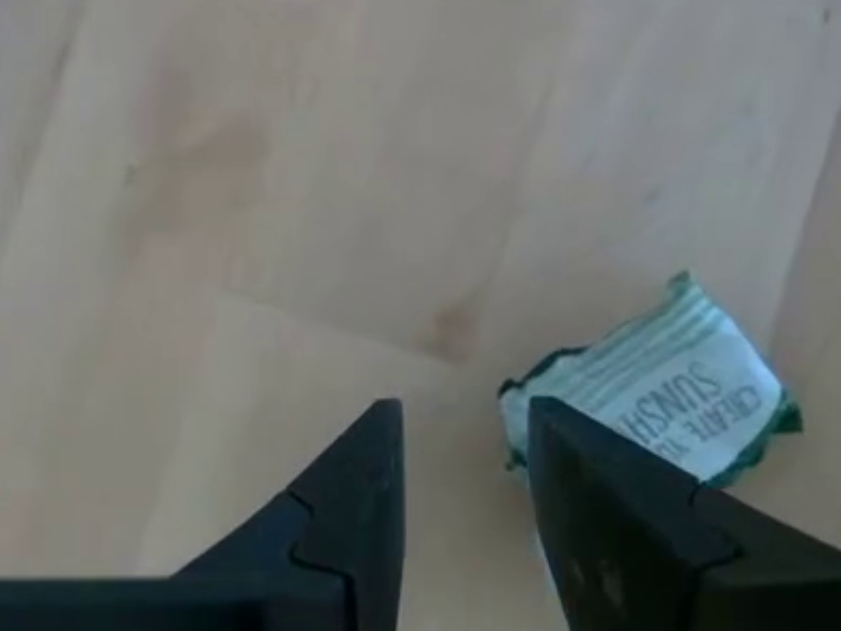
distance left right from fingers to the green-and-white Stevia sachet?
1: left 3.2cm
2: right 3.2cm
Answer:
2: right 3.2cm
